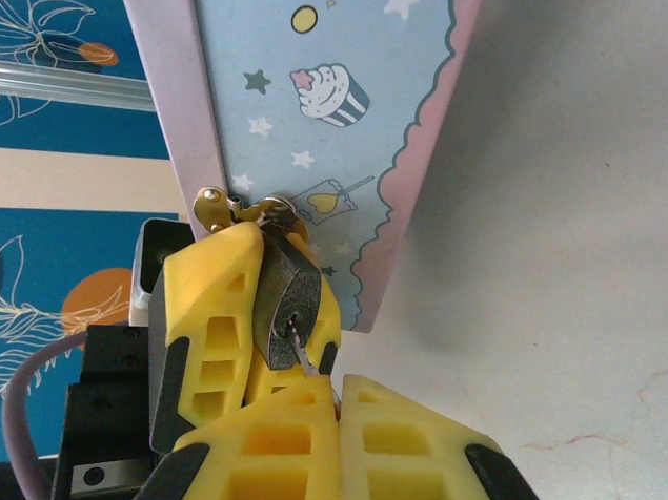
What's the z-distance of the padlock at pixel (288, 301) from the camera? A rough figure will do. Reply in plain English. The estimated depth of the padlock at pixel (288, 301) from the camera is 0.11 m.
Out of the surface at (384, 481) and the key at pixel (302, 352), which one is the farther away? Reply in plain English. Between the key at pixel (302, 352) and the surface at (384, 481), the one that lies farther from the camera is the key at pixel (302, 352).
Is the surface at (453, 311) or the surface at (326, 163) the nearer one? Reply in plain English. From the camera's viewpoint, the closer of the surface at (453, 311) and the surface at (326, 163) is the surface at (326, 163).
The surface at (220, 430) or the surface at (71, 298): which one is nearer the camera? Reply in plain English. Between the surface at (220, 430) and the surface at (71, 298), the one more in the foreground is the surface at (220, 430).
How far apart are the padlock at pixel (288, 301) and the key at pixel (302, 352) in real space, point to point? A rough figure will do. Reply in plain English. The key at pixel (302, 352) lies at a distance from the padlock at pixel (288, 301) of about 0.02 m.
